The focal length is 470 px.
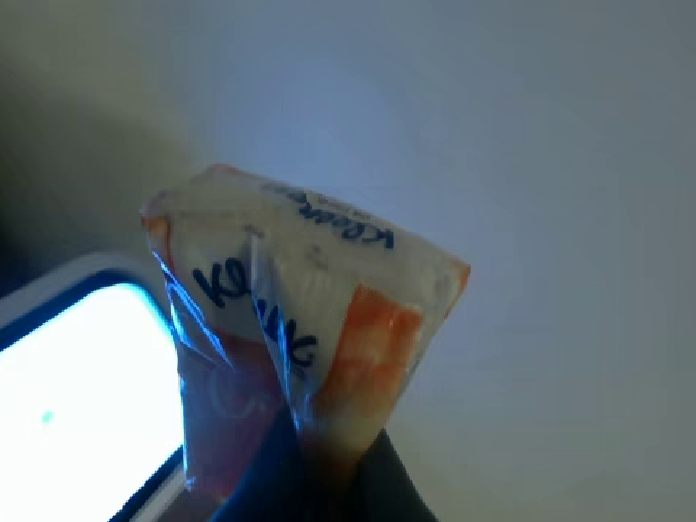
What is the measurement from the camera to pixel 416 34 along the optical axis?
0.538ft

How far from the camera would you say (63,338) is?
15.3cm

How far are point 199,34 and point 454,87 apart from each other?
9.8 cm

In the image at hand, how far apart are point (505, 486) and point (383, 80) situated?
202mm

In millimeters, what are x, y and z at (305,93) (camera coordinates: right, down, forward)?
(-16, -64, 178)

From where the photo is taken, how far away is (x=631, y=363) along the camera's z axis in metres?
0.201

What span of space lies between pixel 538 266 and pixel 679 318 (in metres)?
0.058

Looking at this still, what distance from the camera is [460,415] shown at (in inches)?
8.90

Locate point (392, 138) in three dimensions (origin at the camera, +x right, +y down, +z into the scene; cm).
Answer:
(1.7, -4.7, 18.0)

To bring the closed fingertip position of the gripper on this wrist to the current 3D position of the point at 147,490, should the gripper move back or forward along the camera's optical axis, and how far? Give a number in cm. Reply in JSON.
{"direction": "forward", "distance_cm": 6.3}

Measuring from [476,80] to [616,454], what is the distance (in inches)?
7.07

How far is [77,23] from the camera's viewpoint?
180mm

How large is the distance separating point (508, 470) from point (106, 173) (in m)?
0.237

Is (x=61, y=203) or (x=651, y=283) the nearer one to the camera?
(x=651, y=283)

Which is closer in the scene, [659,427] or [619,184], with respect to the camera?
[619,184]

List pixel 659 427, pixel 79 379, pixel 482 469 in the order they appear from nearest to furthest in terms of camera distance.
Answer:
pixel 79 379, pixel 659 427, pixel 482 469

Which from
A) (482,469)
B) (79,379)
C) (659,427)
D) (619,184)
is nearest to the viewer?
(79,379)

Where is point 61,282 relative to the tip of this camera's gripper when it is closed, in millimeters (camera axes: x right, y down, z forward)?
(-95, -27, 64)

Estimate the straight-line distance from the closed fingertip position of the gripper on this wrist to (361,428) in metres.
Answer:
0.015

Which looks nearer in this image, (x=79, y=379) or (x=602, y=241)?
(x=79, y=379)

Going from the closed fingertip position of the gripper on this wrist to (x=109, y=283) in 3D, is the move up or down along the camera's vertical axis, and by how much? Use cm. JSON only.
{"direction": "up", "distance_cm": 2.6}

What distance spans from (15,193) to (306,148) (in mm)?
147

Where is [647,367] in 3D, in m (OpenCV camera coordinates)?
(0.124, 0.044, 0.201)

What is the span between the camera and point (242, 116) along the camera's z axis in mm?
185

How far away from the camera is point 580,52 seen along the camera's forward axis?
15.9 cm

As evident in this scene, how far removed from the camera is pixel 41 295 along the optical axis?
153 millimetres

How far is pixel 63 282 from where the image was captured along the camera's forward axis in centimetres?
15.9
